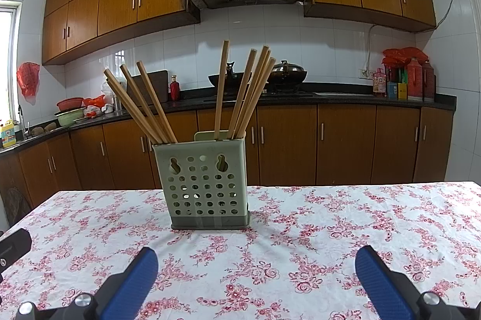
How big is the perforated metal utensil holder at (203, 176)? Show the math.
Real span ~ 15.3 cm
Edges: (198, 132), (204, 229)
Apparent span = sqrt((204 - 198)**2 + (229 - 132)**2) = 97 px
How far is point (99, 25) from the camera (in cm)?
130.6
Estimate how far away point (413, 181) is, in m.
1.554
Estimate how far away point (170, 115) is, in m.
1.421
